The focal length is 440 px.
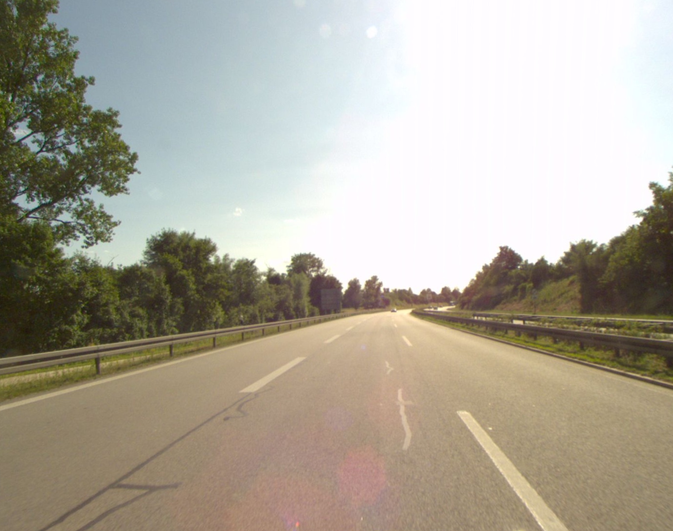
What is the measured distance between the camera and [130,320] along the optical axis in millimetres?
41923

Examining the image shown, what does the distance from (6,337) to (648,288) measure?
54186 millimetres

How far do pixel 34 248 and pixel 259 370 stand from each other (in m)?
29.4

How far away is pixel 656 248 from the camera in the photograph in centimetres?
4091

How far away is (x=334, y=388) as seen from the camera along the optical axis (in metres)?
8.96

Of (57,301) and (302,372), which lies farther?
(57,301)

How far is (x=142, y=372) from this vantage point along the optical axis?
41.3 ft

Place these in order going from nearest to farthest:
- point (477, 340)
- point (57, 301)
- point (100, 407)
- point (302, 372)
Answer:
point (100, 407) → point (302, 372) → point (477, 340) → point (57, 301)

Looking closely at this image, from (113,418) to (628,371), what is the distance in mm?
10013

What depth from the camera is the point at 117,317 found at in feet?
133

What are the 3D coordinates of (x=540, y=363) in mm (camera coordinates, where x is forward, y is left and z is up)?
(11512, -5638, -2699)

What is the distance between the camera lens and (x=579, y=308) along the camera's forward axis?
171ft

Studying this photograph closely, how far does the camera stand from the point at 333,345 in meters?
19.3

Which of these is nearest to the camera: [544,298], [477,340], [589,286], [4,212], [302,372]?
[302,372]

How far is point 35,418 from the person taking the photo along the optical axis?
7.55m

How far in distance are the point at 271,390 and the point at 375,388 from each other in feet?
7.12

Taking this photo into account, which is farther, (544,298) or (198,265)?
(544,298)

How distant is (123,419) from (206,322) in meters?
52.2

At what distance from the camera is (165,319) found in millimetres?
47071

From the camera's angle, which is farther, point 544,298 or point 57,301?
point 544,298

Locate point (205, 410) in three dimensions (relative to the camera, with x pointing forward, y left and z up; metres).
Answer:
(7.51, 2.18, -2.48)

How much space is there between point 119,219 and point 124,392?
45.6 m

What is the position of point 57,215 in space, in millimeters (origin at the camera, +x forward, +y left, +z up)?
(46460, 26696, 4496)
